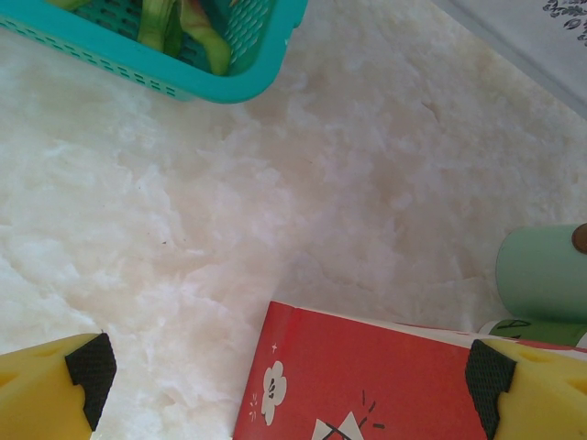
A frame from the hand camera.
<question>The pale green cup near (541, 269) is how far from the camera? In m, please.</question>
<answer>0.338 m</answer>
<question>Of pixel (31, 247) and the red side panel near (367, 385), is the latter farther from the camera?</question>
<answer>no</answer>
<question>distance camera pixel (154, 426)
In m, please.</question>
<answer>0.253 m</answer>
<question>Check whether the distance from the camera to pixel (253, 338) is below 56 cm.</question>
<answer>yes</answer>
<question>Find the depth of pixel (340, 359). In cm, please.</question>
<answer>18.2 cm</answer>
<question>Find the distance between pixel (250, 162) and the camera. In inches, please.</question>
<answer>11.6 in</answer>
